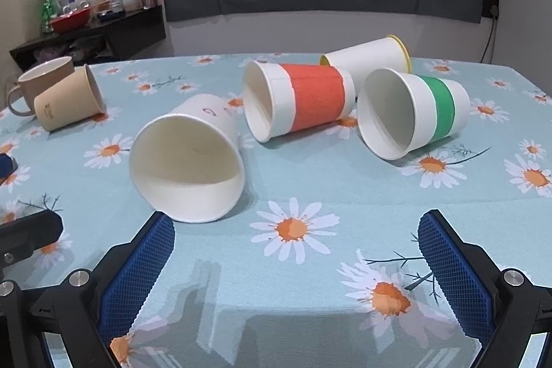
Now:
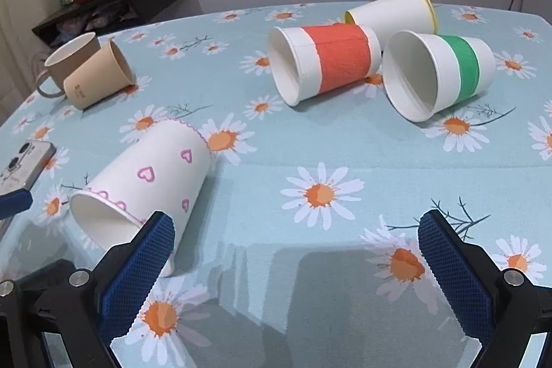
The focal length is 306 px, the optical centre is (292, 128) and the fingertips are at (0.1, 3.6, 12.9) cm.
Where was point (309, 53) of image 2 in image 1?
[284, 87]
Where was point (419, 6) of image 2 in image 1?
[395, 52]
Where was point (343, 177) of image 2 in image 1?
[317, 212]
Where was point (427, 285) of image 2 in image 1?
[416, 316]
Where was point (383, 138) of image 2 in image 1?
[358, 176]
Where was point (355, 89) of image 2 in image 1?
[328, 130]
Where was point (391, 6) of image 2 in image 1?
[367, 52]
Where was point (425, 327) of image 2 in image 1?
[415, 362]
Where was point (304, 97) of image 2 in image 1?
[276, 133]
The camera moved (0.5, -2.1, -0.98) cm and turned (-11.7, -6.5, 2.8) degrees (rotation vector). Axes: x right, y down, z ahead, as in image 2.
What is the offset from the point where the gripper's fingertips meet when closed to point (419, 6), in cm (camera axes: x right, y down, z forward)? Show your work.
Match in image 1: (395, 52)
Lens distortion: too large to triangulate
Estimated depth ≈ 29.0 cm
Right of the camera ≈ 13.7 cm
Down from the camera ≈ -13.2 cm
Offset = (right, down, depth) - fingertips = (13.7, -13.2, 29.0) - (0.1, 3.6, 12.9) = (13.6, -16.8, 16.1) cm
Between the fingers? no
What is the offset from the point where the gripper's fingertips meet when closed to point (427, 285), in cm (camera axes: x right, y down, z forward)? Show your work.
Match in image 1: (416, 316)
Lens distortion: too large to triangulate
Estimated depth ≈ 14.3 cm
Right of the camera ≈ 7.6 cm
Down from the camera ≈ 8.8 cm
Offset = (right, down, depth) - fingertips = (7.6, 8.8, 14.3) - (0.1, 3.6, 12.9) = (7.5, 5.2, 1.4) cm
Between the fingers? no
